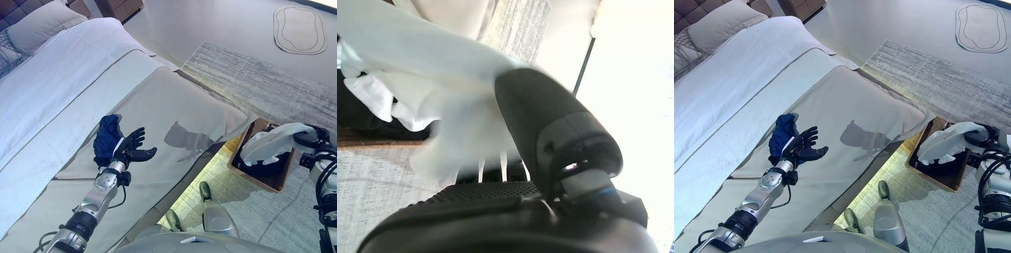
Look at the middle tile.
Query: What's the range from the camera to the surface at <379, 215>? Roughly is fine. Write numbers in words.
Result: seventy-eight centimetres
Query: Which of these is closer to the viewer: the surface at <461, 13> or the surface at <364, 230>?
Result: the surface at <461, 13>
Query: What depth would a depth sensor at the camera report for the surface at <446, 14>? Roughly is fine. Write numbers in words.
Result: forty-five centimetres
